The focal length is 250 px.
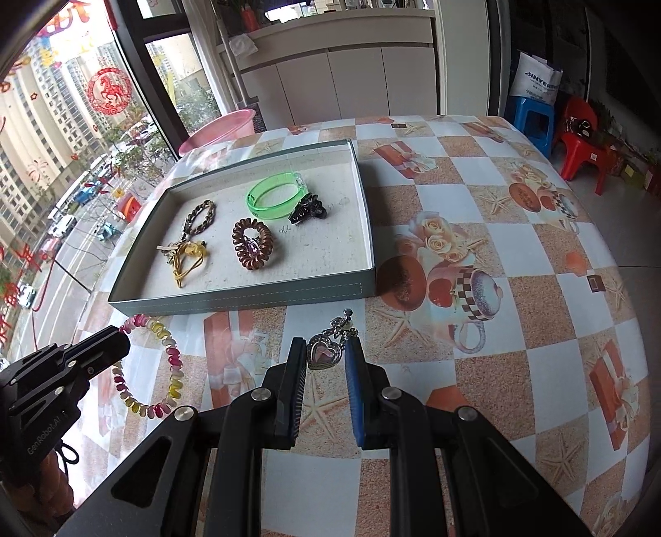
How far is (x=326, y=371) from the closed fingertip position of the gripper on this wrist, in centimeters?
5.1

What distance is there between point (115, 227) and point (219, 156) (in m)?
0.68

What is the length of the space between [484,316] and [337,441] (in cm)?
14.1

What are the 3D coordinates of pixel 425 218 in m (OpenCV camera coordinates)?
(0.101, -0.063, 0.232)

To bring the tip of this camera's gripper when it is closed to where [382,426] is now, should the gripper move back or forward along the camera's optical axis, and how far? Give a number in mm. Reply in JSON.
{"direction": "back", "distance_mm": 63}

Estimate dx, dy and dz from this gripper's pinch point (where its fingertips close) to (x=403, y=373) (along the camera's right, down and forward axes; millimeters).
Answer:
(53, 26, 30)

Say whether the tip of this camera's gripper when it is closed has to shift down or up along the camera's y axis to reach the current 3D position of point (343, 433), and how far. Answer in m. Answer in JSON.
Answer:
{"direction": "down", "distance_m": 0.063}

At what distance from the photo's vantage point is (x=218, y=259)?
0.25m

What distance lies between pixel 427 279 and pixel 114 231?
1.07 metres

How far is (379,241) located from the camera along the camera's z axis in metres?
0.23

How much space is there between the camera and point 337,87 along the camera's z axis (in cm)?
111.5

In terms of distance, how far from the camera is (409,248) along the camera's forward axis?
0.709 ft

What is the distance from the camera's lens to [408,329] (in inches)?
6.95

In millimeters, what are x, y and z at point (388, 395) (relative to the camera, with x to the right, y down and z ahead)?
(21, 37, 74)

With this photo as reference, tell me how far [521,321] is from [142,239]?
432mm

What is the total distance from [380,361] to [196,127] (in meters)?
1.59

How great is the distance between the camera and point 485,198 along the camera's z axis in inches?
9.15

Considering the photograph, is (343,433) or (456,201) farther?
(456,201)

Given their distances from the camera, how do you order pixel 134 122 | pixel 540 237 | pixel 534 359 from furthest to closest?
pixel 134 122 > pixel 540 237 > pixel 534 359

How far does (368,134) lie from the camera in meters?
0.35

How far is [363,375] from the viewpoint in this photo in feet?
0.29

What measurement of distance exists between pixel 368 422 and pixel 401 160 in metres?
0.32

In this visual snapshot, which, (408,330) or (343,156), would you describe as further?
(343,156)

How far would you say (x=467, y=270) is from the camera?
0.625 feet

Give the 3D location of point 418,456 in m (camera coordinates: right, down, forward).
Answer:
(0.023, 0.043, 0.049)

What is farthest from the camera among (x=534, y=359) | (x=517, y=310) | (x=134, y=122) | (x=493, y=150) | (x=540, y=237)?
(x=134, y=122)

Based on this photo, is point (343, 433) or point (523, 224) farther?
point (523, 224)
